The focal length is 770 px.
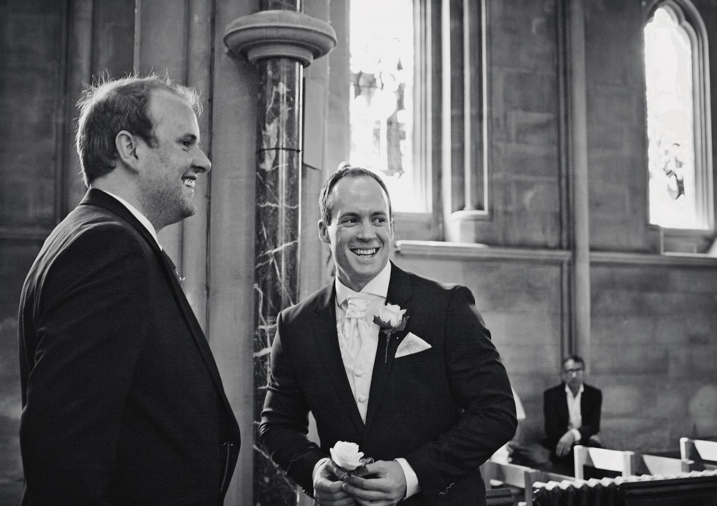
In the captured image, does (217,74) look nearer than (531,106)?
Yes

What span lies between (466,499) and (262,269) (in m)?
3.11

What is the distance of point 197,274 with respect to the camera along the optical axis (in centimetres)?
520

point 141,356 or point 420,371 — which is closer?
point 141,356

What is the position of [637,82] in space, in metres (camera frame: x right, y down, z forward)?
(3.15, -1.93, 8.68)

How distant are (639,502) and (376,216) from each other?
165 centimetres

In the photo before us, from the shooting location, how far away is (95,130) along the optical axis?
5.70 ft

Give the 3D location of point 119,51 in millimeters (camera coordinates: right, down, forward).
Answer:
(-2150, -1821, 6926)

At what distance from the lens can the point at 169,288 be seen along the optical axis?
1.65 meters

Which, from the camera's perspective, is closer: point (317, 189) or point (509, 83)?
point (317, 189)

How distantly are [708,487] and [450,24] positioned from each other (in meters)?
6.15

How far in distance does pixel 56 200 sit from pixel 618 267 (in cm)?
574

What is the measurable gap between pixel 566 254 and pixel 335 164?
3.35 metres

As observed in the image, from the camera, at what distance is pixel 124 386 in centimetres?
141

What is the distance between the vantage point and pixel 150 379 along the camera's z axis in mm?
1553

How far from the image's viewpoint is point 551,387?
25.3ft

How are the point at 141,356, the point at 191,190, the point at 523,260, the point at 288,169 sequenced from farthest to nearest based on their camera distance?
the point at 523,260 > the point at 288,169 > the point at 191,190 > the point at 141,356

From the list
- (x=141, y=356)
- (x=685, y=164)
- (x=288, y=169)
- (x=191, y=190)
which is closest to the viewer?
(x=141, y=356)

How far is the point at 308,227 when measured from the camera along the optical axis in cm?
539

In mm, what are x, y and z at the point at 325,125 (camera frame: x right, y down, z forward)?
(-233, -898, 5414)

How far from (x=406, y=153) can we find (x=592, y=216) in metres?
2.13

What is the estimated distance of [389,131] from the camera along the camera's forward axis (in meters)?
8.45

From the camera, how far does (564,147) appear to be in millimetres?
8250
